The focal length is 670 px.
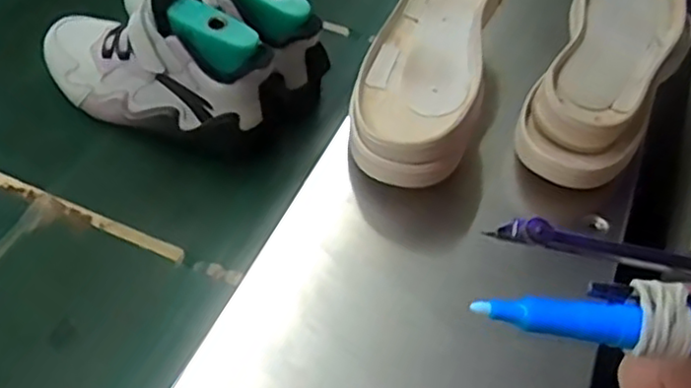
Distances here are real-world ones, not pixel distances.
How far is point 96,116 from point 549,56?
656 millimetres

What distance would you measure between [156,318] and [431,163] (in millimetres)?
225

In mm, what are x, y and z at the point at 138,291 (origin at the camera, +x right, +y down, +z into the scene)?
(-150, 70, 482)

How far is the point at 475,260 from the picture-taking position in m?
0.481

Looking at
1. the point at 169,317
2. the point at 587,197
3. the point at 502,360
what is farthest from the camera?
the point at 587,197

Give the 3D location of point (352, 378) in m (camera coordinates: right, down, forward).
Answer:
(0.004, 0.116, 0.421)

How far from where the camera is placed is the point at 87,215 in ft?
1.714

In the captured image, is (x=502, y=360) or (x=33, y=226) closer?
(x=502, y=360)

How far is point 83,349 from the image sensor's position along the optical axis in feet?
1.478

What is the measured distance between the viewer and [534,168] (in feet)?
1.678

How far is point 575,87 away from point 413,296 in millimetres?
208

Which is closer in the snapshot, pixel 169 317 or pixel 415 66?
pixel 169 317

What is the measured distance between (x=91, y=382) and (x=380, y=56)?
32.6 cm

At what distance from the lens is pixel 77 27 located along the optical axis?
1.940 feet

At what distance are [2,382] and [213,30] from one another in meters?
0.283

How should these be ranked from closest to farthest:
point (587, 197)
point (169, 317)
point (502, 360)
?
point (502, 360), point (169, 317), point (587, 197)

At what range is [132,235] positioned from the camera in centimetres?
51.2

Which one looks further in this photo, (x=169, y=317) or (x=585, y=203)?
(x=585, y=203)

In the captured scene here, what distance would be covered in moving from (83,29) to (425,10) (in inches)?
11.84

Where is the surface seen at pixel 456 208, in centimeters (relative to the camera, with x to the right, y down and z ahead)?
(8.9, 1.1, 53.7)

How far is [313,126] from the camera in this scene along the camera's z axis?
0.615 metres

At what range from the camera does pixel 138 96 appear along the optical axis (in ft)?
1.812

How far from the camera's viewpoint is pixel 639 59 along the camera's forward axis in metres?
0.552
